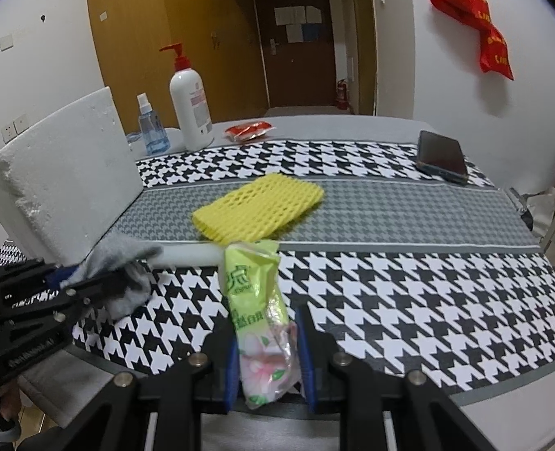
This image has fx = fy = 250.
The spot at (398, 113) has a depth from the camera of 1.315 meters.
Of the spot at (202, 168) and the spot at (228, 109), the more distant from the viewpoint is the spot at (228, 109).
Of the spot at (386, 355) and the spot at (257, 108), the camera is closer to the spot at (386, 355).
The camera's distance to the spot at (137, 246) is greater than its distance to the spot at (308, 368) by 0.080 meters.
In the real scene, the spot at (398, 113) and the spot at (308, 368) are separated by 1.626 meters, point to point.
